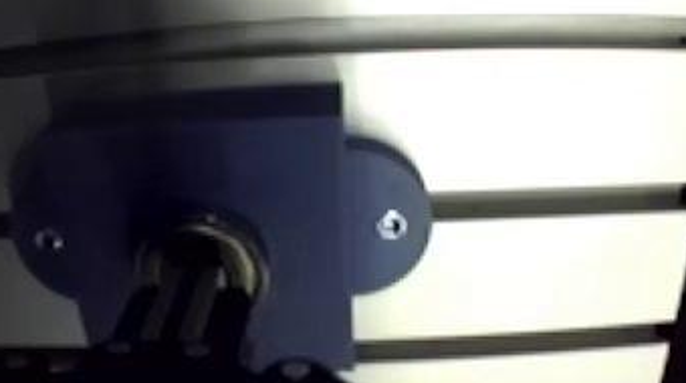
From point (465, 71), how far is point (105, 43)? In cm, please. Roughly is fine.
Estimated: 10 centimeters.
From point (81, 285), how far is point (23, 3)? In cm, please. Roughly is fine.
Estimated: 8 centimeters.
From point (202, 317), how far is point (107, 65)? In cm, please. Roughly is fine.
Estimated: 8 centimeters.
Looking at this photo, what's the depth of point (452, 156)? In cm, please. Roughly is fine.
That's 21 centimeters.
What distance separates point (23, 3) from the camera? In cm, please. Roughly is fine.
It's 19 centimeters away.
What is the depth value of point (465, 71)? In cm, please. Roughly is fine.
20 centimeters or so.
